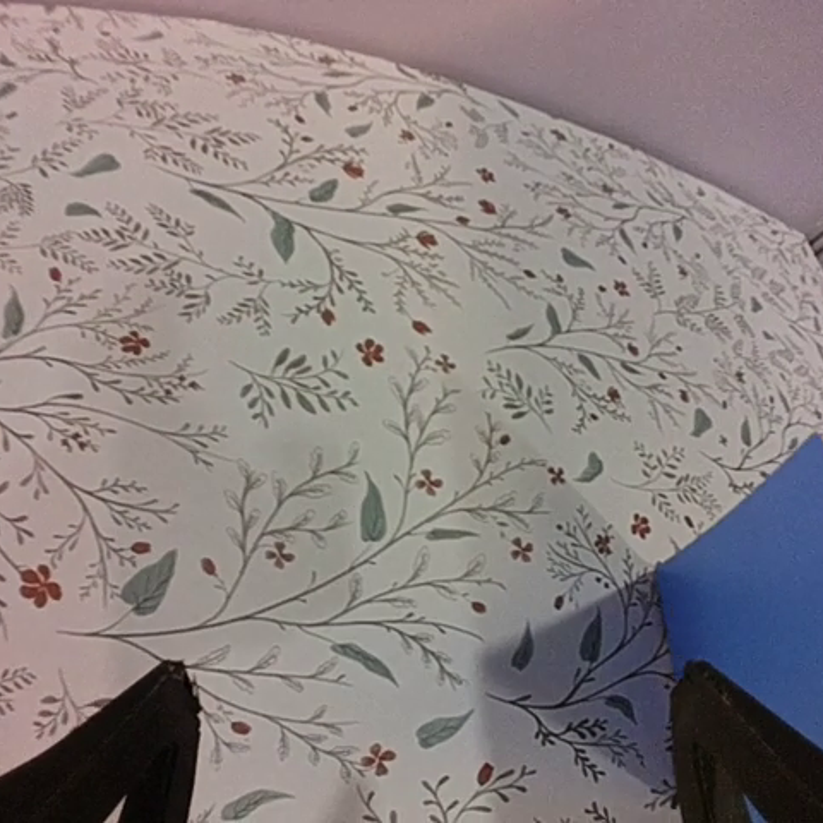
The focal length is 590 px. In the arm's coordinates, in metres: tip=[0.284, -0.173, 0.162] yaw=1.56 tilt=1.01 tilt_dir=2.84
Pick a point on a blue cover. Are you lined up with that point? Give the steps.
Blue cover: pixel (763, 599)
Where the gripper would land if lowered vertically: (272, 696)
Gap right in the picture: about 0.190 m
Gap up in the picture: about 0.034 m
Picture right, in the arm's axes = (cos(yaw), sin(yaw)) = (cos(1.56), sin(1.56)) = (0.011, 1.000)
Picture up, in the arm's axes = (-sin(yaw), cos(yaw)) = (-1.000, 0.011)
Move = gap right * picture right + gap up * picture up = 0.190 * (0.011, 1.000) + 0.034 * (-1.000, 0.011) = (-0.032, 0.190) m
New position = tip + move = (0.284, -0.173) + (-0.032, 0.190) = (0.252, 0.017) m
Length of the move = sqrt((-0.032)^2 + 0.190^2) = 0.193 m
Lined up (within 0.02 m)? 0.193 >= 0.02, so no
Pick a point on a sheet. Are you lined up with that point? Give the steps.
Sheet: pixel (324, 376)
Where the gripper would land if lowered vertically: (272, 696)
Gap right in the picture: about 0.011 m
Gap up in the picture: about 0.161 m
Picture right, in the arm's axes = (cos(yaw), sin(yaw)) = (cos(1.56), sin(1.56)) = (0.011, 1.000)
Picture up, in the arm's axes = (-sin(yaw), cos(yaw)) = (-1.000, 0.011)
Move = gap right * picture right + gap up * picture up = 0.011 * (0.011, 1.000) + 0.161 * (-1.000, 0.011) = (-0.161, 0.013) m
New position = tip + move = (0.284, -0.173) + (-0.161, 0.013) = (0.123, -0.160) m
Length of the move = sqrt((-0.161)^2 + 0.013^2) = 0.162 m
Lined up (within 0.02 m)? 0.162 >= 0.02, so no
